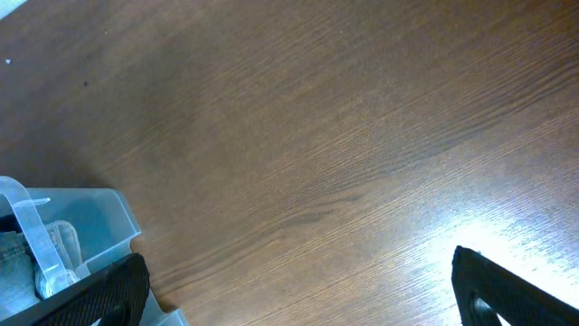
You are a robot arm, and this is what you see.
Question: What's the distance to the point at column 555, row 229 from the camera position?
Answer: 11.9 in

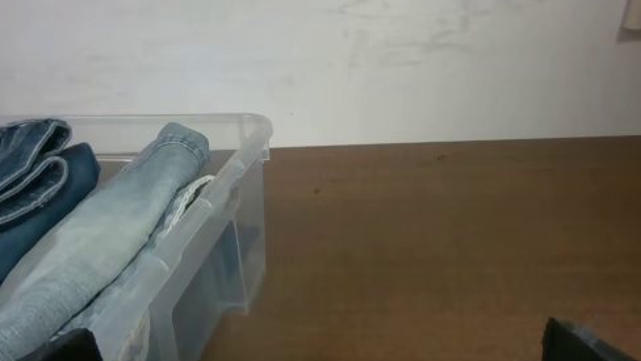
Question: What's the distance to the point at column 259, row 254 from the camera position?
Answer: 14.7 in

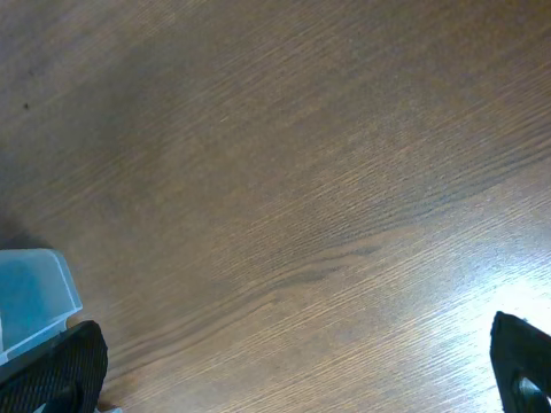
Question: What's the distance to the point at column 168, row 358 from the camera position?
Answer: 13.9 in

